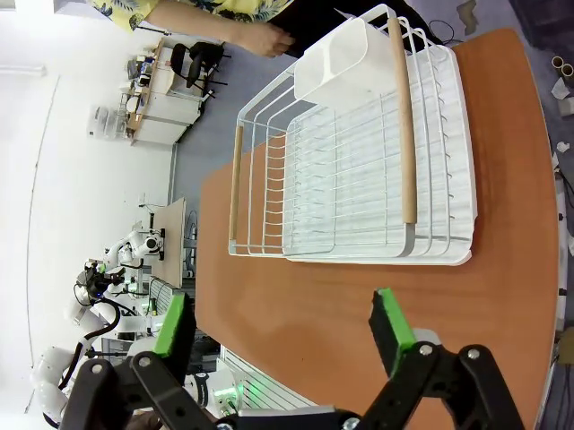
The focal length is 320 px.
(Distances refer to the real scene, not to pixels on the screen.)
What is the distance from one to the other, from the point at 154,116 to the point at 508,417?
15.933ft

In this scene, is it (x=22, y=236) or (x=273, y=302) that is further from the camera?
(x=22, y=236)

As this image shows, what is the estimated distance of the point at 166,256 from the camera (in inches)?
94.40

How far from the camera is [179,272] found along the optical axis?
2.058 metres

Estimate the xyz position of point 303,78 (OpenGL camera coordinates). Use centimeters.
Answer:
(2.5, 22.2, -47.1)

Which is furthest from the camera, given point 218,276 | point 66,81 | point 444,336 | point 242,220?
point 66,81

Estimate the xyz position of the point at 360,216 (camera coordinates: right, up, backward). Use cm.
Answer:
(12.4, 0.9, -53.7)

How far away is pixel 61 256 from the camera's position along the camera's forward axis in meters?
4.009

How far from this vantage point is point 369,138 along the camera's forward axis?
0.533 metres

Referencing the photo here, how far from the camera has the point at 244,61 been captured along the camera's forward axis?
11.166 feet

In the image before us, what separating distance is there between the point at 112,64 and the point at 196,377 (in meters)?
4.984

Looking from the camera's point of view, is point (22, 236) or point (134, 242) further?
point (22, 236)

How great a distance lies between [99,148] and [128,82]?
1.133 meters

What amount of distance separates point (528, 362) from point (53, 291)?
528.2cm

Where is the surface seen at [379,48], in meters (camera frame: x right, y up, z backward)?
(0.117, 0.218, -0.359)

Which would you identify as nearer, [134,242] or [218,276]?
[218,276]

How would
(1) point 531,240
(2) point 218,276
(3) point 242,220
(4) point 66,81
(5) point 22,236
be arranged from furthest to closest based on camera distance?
(4) point 66,81, (5) point 22,236, (2) point 218,276, (3) point 242,220, (1) point 531,240

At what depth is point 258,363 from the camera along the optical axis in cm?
77.7

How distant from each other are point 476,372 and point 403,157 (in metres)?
0.238

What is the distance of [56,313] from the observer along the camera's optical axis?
151.91 inches

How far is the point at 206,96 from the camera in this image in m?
4.072

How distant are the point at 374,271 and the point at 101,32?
4.923 metres

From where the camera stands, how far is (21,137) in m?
3.681
